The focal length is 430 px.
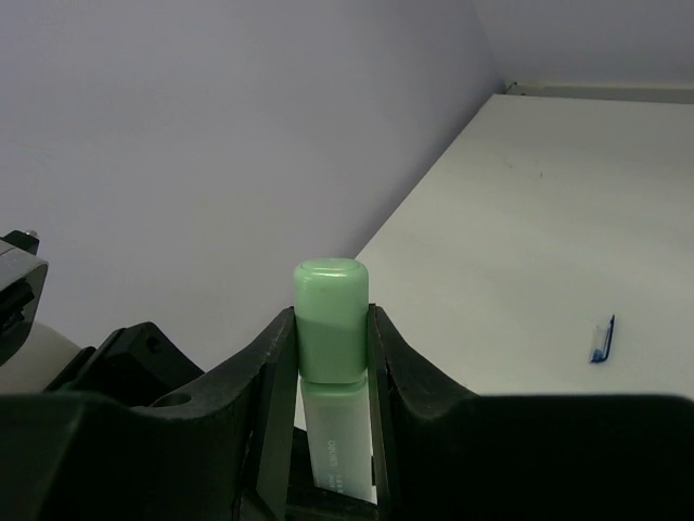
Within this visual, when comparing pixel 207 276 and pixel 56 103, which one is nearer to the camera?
pixel 56 103

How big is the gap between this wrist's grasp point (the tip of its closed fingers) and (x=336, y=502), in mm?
75

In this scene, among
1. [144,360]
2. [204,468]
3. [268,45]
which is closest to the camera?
[204,468]

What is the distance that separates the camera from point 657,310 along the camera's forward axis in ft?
1.237

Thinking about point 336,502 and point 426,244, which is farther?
point 426,244

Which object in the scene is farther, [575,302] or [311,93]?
[311,93]

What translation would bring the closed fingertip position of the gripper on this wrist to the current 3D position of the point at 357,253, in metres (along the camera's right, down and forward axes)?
(0.018, -0.036, 0.548)

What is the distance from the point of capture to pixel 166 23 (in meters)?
0.456

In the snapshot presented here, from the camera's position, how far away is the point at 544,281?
0.456 meters

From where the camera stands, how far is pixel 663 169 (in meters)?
0.453

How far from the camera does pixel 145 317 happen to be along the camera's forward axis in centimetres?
55.6

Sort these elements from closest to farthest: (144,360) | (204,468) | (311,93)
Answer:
(204,468), (144,360), (311,93)

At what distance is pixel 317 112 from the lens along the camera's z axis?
0.578 m

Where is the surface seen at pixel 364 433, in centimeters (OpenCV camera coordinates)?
(0.6, 6.4, 16.1)

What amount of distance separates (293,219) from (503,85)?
43.8 cm

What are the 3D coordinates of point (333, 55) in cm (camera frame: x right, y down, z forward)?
(-2.1, -27.4, 56.2)

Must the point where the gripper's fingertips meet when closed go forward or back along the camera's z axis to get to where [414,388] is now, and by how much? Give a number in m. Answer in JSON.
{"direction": "back", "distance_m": 0.068}

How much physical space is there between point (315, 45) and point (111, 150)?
278 millimetres

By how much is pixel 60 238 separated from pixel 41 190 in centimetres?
5.5

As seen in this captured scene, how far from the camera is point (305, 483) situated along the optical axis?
0.541ft

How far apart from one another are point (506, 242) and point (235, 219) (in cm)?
34.8

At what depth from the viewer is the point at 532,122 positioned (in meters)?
0.611

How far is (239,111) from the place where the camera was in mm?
526

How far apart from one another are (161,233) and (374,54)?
1.227 feet

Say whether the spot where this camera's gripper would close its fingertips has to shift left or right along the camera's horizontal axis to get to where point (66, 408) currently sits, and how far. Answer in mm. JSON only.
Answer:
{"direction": "left", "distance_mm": 17}

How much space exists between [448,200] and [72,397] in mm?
612

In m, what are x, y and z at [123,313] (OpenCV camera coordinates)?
(-0.287, 0.063, 0.540)
